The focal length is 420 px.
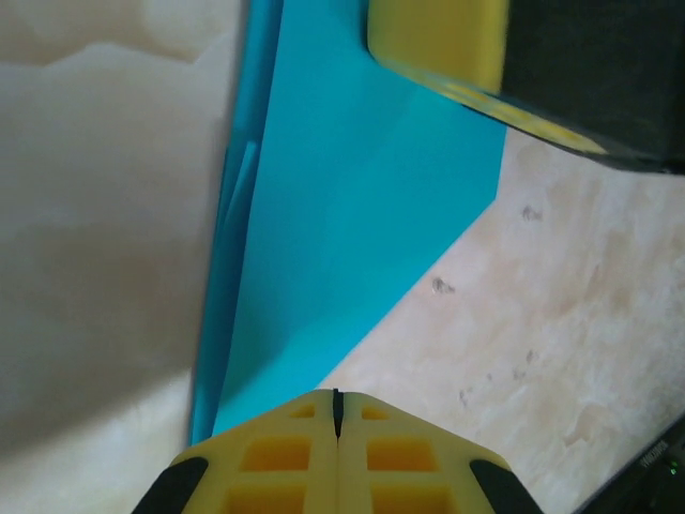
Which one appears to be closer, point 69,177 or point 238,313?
point 69,177

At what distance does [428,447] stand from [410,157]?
8.4 cm

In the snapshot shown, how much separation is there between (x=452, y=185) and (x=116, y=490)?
12.7cm

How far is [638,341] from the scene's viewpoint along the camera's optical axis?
27.1 centimetres

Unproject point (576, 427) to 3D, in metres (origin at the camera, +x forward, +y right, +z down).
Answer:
(0.249, 0.144, 0.100)

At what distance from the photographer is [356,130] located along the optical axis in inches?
4.46

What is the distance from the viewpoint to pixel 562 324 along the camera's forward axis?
0.679 feet

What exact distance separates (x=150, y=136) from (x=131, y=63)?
14 millimetres

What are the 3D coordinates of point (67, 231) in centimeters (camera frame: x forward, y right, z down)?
(8.3, -5.3, -0.6)

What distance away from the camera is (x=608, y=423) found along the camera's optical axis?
27.7 cm

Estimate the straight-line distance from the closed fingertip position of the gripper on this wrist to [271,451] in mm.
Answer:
24

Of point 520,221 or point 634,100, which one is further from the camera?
point 520,221

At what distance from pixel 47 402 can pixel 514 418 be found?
7.57 inches

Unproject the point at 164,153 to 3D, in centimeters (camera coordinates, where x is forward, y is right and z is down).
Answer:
(8.9, -3.7, -2.3)

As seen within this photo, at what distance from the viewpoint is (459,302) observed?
0.516ft

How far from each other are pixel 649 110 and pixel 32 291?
124 mm

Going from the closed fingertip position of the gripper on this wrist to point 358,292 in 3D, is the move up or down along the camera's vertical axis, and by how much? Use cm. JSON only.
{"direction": "up", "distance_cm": 2.5}

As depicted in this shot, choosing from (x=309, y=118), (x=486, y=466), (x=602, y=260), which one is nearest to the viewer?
(x=486, y=466)

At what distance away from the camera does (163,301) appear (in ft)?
0.318

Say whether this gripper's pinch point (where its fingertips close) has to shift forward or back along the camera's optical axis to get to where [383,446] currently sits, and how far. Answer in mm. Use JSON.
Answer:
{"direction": "back", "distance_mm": 22}

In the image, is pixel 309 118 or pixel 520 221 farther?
pixel 520 221

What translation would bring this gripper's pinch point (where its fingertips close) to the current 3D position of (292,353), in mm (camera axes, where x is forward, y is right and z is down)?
(26, -13, -8)

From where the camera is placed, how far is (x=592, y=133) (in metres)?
0.082

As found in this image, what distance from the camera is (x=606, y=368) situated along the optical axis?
0.252 m

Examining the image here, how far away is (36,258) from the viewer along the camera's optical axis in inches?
3.20

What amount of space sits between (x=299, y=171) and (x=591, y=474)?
12.01 inches

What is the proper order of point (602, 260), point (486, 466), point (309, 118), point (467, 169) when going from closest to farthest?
point (486, 466), point (309, 118), point (467, 169), point (602, 260)
